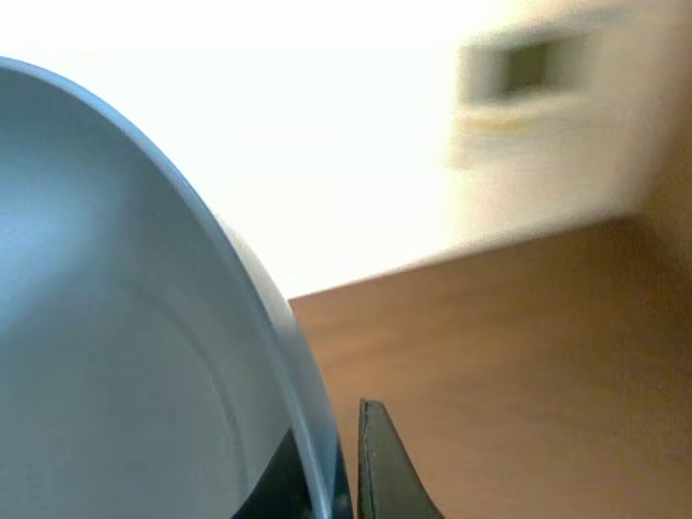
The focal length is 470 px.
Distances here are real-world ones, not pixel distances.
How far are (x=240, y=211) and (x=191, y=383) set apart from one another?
1.047ft

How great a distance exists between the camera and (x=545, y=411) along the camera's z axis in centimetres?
42.0

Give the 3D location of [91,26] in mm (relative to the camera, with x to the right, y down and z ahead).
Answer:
(-169, -155, 302)

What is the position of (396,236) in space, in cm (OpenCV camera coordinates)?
(5.3, -2.5, 49.8)

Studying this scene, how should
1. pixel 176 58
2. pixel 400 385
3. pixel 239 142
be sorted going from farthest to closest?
1. pixel 400 385
2. pixel 239 142
3. pixel 176 58

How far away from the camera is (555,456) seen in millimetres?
394

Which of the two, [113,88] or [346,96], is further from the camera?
[346,96]

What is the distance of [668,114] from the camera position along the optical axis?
45.1 centimetres

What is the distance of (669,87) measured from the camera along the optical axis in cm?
42.7

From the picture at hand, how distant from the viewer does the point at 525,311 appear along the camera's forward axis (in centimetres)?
49.3

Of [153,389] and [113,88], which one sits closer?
[153,389]

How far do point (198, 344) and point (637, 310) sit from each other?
48.2 cm

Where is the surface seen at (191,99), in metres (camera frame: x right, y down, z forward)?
(-0.118, -0.122, 0.350)

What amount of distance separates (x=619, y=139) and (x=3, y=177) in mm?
500

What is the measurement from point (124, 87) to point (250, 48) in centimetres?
9.6

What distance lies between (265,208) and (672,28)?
1.226 ft

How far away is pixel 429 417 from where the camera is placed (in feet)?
1.408

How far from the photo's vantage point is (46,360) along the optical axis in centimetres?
14.2

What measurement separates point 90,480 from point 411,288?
424 millimetres

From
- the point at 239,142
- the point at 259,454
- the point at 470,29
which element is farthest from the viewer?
the point at 239,142

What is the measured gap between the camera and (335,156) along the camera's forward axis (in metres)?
0.413

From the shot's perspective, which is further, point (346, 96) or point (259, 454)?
point (346, 96)

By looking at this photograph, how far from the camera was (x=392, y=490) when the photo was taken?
0.064 metres
